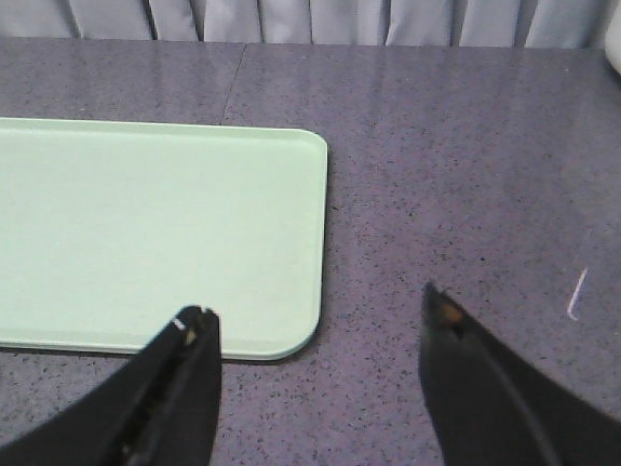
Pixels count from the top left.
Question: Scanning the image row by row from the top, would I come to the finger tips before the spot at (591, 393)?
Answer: yes

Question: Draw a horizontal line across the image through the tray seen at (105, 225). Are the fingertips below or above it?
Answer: below

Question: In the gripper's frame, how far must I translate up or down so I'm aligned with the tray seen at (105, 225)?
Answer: 10.5 cm down

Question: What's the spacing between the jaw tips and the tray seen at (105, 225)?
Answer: 35.7 cm

